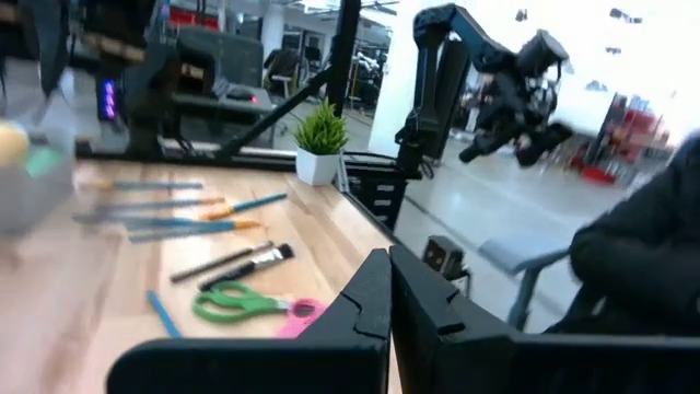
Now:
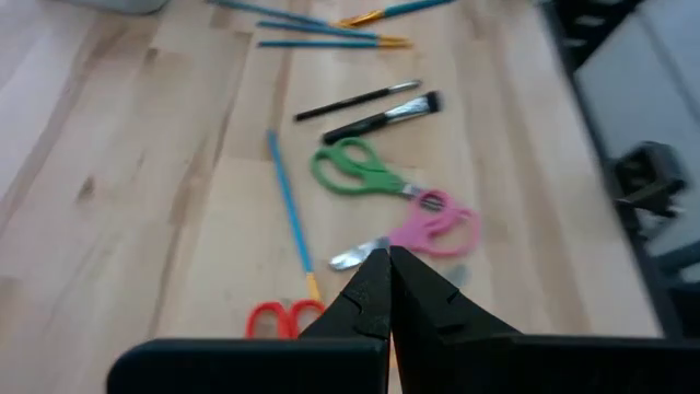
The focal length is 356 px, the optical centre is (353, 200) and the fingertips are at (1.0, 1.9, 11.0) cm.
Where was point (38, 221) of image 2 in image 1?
out of view
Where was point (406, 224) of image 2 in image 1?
[286, 326]
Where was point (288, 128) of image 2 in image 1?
[166, 289]
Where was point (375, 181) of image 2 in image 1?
[254, 305]
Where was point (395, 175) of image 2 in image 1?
[269, 298]
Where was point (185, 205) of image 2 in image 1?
[60, 362]
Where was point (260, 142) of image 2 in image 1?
[141, 302]
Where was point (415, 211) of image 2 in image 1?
[291, 318]
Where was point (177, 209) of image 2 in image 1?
[49, 369]
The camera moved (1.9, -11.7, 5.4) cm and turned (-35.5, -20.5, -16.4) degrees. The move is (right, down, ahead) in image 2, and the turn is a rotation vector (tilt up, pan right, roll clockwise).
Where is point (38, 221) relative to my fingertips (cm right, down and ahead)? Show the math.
In image 1: out of view, so can't triangulate
Depth ≈ 23.8 cm
Right of the camera ≈ -21.3 cm
Down from the camera ≈ 1.4 cm
From the fingertips = (right, down, depth) - fingertips = (-21.3, 1.4, 23.8) - (1.0, 1.9, 11.0) = (-22.3, -0.5, 12.8) cm
Is that point where the fingertips would close? no
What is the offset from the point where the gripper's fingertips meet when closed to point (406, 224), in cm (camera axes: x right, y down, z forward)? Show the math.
In image 1: (286, 326)
Lens distortion: small
With the camera's turn undone = (286, 326) rotated by (35.5, 20.5, 16.4) degrees = (417, 93)
Parallax in y = 93 - 224 = -131 px
Pixels from centre = 93 - 200 = -107 px
Depth = (focal length × move down - pixels from centre × move ahead) / parallax = (356 × (-11.7) - (-107) × 5.4) / (-131) = (-4165.2 - (-577.8)) / (-131) = -3587.4 / (-131) = 27.4 cm
Right of the camera = (x - centre x) × depth / focal length = (406 - 353) × 27.4 / 356 = 4.1 cm
Down from the camera = (y - centre y) × depth / focal length = (224 - 200) × 27.4 / 356 = 1.8 cm
From the fingertips = (right, down, depth) - fingertips = (4.1, 1.8, 27.4) - (1.0, 1.9, 11.0) = (3.1, -0.1, 16.4) cm
Is that point where the fingertips would close? no
